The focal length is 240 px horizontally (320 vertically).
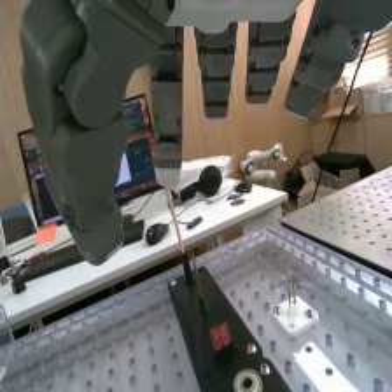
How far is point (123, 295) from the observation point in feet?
1.383

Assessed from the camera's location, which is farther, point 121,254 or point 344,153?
point 344,153

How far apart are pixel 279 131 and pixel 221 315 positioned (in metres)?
2.958

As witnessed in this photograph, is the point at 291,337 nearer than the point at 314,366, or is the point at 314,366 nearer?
the point at 314,366

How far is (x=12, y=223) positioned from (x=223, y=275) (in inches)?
91.60

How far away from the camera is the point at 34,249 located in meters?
1.133

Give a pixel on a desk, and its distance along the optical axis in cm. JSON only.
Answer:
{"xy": [208, 219], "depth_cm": 83.7}

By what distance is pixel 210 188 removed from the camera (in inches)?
41.68

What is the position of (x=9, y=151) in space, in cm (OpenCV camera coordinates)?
(-181.3, -31.7, 228.1)

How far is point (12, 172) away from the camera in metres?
2.295

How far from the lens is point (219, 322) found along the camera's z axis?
28.5cm

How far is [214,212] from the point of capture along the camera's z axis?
34.58 inches

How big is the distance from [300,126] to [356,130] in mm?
678

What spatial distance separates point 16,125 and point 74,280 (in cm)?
222.6

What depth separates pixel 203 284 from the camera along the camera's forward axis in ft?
1.200

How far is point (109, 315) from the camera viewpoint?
37.6cm

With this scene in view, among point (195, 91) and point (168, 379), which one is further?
point (195, 91)

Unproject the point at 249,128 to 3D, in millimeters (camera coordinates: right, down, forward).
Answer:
(598, -591, 2825)
